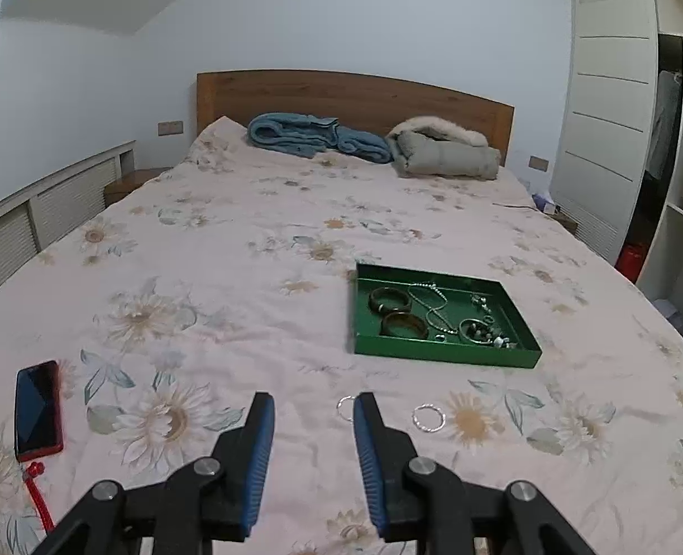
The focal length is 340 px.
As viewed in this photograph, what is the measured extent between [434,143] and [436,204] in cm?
46.1

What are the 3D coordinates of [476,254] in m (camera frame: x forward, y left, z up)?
(0.829, -0.343, 0.062)

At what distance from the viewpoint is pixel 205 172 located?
128.8 cm

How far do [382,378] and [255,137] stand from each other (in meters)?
1.358

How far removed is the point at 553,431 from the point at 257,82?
1.970m

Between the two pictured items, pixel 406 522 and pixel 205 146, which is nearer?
pixel 406 522

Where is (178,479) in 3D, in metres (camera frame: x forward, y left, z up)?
(0.065, 0.039, -0.048)

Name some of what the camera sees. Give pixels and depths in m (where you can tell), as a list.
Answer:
- grey folded coat [442, 154]: 1.453 m
- bead necklace [431, 298]
- blue blanket [314, 137]: 1.515 m
- red phone [38, 411]: 0.286 m
- green tray [448, 351]: 0.462 m

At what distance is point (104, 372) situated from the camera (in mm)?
374

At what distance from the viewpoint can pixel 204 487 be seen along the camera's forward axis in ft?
0.212

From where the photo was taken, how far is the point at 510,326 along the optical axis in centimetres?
57.2

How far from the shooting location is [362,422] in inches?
3.98

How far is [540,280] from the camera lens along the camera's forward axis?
756mm

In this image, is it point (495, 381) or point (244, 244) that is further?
point (244, 244)

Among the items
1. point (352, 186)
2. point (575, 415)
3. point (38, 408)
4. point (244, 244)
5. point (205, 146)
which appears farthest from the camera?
point (205, 146)

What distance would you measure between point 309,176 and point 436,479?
1378mm

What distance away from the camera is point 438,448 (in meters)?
0.341

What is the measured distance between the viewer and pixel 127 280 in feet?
1.852
